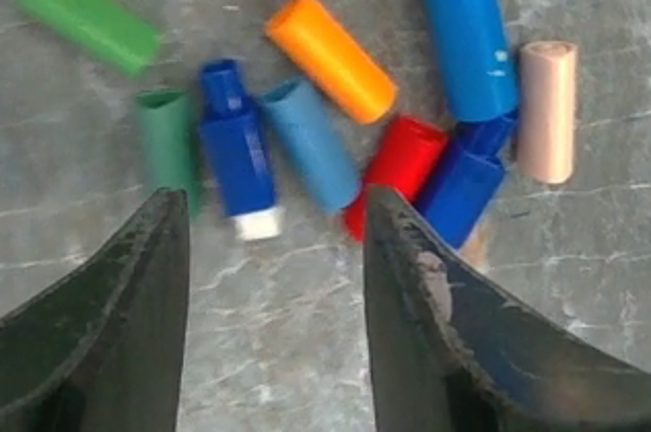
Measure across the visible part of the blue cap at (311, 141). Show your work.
Physical span ≈ 3.2 cm
Edges: (282, 84), (345, 207)
Span in the image = √((345 - 282)² + (207 - 84)²) = 138 px
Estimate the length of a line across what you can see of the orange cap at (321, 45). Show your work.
Physical span ≈ 3.2 cm
Edges: (284, 9), (386, 110)
Span in the image = √((386 - 284)² + (110 - 9)²) = 144 px
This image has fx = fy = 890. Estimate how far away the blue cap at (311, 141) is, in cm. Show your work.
Distance = focal length · physical span / span in the image = 890 · 3.2 / 138 = 20.6 cm
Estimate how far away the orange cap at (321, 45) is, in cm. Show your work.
Distance = focal length · physical span / span in the image = 890 · 3.2 / 144 = 19.8 cm
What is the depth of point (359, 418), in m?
0.24
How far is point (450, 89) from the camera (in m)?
0.19
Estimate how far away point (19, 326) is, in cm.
9.0
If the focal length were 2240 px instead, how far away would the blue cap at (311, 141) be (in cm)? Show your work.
Distance = focal length · physical span / span in the image = 2240 · 3.2 / 138 = 51.9 cm
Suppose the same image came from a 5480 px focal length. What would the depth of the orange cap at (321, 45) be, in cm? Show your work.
Distance = focal length · physical span / span in the image = 5480 · 3.2 / 144 = 121.8 cm
